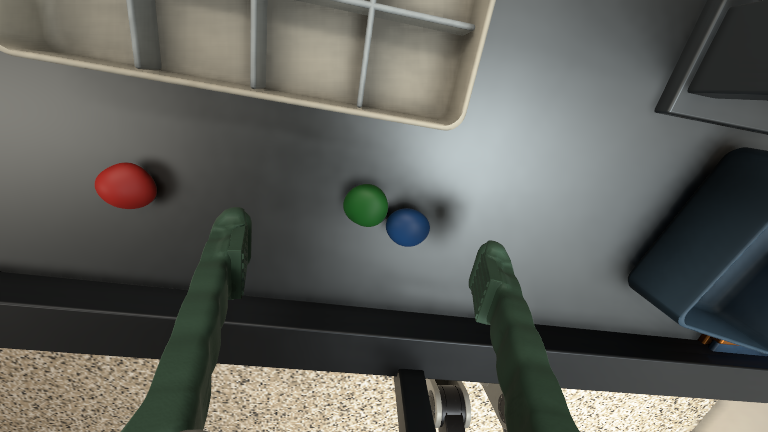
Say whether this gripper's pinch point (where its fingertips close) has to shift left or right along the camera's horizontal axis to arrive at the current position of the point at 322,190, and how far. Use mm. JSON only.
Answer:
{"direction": "left", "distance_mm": 31}

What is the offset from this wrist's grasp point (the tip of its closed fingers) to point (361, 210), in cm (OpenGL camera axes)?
(-0.4, 2.3, -1.6)

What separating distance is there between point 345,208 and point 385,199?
2.7 centimetres

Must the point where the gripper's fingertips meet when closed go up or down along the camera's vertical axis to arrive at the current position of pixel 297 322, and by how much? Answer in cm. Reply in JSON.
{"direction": "down", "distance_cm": 5.6}

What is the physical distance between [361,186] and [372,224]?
0.084 ft

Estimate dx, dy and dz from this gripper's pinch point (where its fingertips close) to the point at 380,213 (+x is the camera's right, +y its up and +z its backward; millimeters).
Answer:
(7, 21, -18)

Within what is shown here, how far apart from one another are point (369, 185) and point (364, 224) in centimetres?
2.5

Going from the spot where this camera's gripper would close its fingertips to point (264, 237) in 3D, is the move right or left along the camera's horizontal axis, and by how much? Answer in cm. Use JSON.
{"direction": "left", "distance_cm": 7.4}

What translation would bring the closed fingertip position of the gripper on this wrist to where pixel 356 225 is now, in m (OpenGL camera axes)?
(-0.010, 0.012, -0.039)

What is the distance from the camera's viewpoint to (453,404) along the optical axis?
0.737 metres

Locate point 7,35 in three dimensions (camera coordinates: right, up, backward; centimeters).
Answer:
(-17.1, 8.2, -13.9)

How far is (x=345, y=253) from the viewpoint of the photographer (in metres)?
0.223

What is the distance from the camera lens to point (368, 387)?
1.465 metres

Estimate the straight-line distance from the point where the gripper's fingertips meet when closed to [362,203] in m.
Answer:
0.031

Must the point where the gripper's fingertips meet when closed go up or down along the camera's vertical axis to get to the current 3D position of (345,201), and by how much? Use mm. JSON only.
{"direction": "up", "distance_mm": 28}

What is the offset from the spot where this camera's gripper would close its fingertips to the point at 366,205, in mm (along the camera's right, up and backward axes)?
(-1, 26, -14)

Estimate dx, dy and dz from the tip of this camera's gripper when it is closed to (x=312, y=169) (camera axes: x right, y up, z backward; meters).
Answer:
(-0.036, 0.049, -0.022)

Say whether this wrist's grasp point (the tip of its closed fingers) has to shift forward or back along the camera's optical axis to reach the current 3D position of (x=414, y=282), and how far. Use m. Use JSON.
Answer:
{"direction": "forward", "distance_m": 0.061}

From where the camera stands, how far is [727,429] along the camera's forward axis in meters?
1.605

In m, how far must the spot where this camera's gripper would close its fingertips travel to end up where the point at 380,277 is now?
0.064
